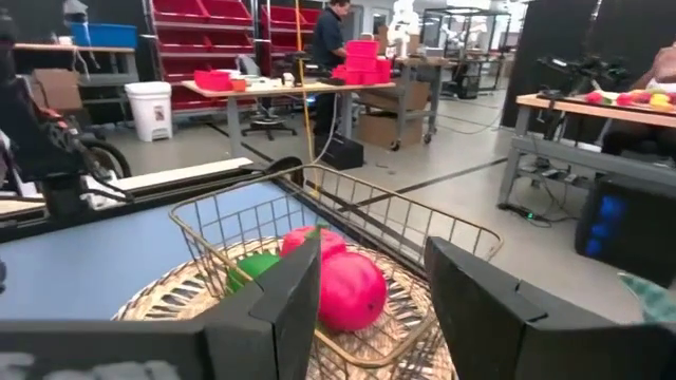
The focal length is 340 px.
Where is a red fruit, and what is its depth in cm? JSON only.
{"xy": [353, 296], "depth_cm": 33.2}
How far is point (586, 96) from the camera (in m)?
2.10
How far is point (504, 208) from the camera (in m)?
2.54
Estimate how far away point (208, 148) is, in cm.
337.1
